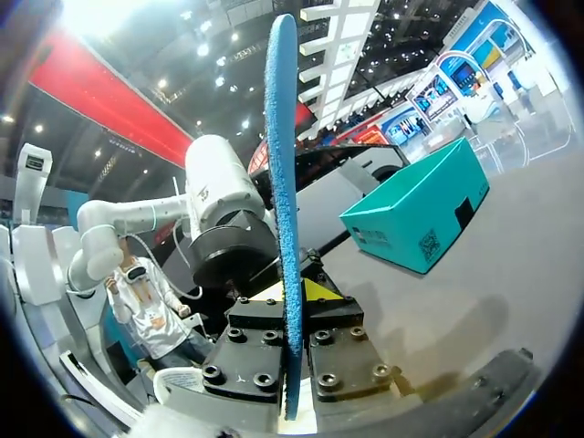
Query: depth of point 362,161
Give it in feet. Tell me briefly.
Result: About 8.7 feet from the camera.
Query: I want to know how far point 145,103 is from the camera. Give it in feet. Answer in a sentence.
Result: It's roughly 11.3 feet from the lens.
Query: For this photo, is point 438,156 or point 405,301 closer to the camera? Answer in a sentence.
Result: It looks like point 405,301 is nearer.
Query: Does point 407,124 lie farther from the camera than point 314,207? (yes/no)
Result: Yes.
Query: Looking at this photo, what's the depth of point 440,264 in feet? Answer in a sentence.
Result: It's roughly 0.9 feet from the lens.
